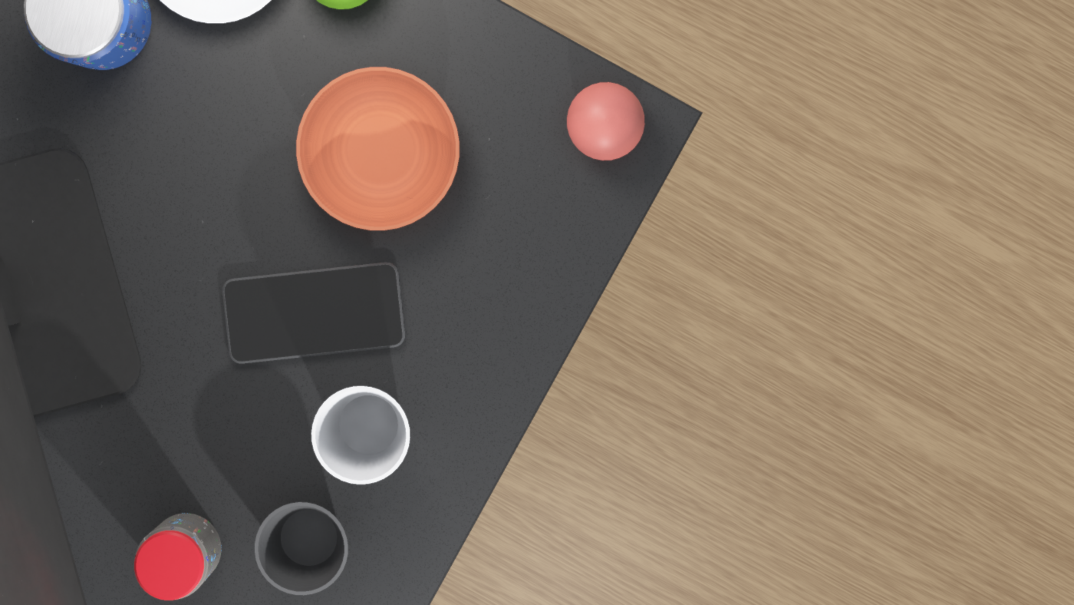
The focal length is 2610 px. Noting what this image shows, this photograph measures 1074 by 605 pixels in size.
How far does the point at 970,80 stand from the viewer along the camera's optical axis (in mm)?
3205

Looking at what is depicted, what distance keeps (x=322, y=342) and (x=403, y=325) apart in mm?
72

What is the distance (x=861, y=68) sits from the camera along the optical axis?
126.16 inches

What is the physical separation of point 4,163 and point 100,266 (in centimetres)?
12.1

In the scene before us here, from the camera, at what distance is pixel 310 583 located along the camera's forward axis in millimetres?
2225

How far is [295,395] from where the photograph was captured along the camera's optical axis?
2.272 meters

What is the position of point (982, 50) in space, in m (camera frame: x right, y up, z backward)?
(0.547, 0.310, -3.203)

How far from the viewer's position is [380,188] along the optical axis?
2260mm

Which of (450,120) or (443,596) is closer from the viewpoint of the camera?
(450,120)

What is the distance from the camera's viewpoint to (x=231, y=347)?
2263 millimetres

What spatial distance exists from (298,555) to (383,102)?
1.316 ft

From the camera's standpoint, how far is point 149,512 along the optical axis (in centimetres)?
227.7

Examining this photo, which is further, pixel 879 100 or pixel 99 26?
pixel 879 100

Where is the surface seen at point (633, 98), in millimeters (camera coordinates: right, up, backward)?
(82, 173, -2214)

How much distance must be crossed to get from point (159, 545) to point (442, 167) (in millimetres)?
401

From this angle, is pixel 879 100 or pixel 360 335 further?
pixel 879 100

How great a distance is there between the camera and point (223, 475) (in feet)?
7.465
